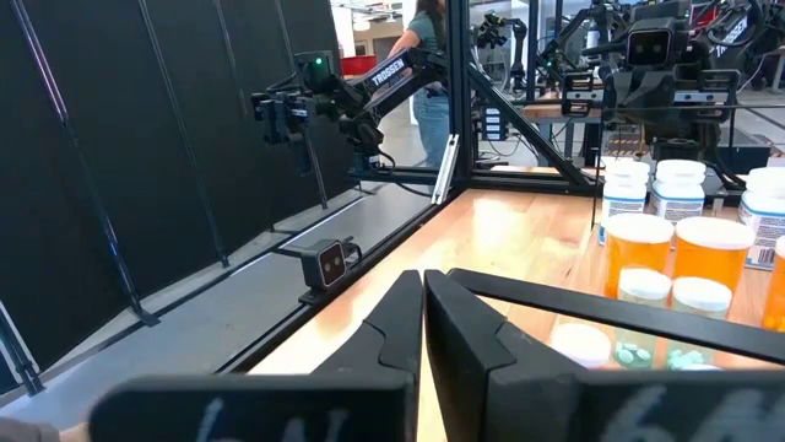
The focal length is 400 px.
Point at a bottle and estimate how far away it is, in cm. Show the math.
Location: (762, 208)
Opposite edges: (761, 168), (761, 268)
Size in pixels = 268 - 168 = 100 px
Actual size ≈ 9.0 cm
Depth = focal length * actual size / size in pixels = 400 * 9.0 / 100 = 36.0 cm
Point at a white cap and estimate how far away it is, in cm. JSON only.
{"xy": [720, 233], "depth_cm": 28.7}
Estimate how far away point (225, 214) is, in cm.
259.3
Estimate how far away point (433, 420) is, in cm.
28.4
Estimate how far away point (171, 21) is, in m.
2.161
